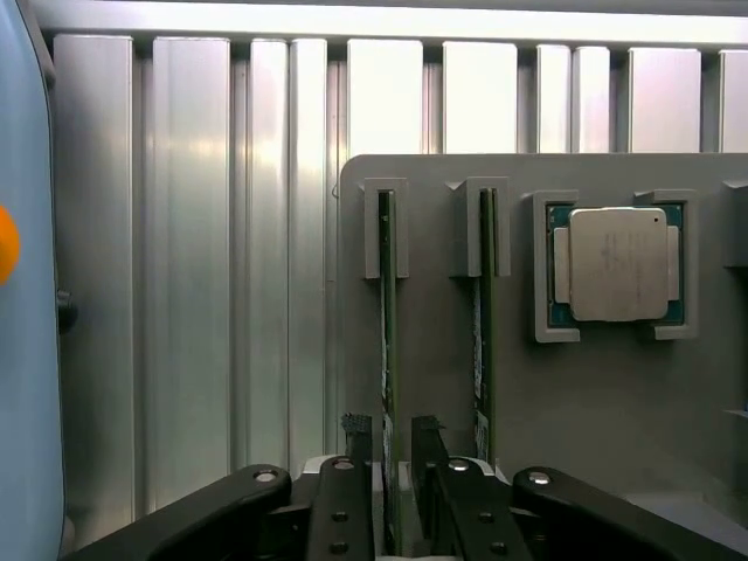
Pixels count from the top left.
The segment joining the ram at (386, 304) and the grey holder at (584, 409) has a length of 4 inches.
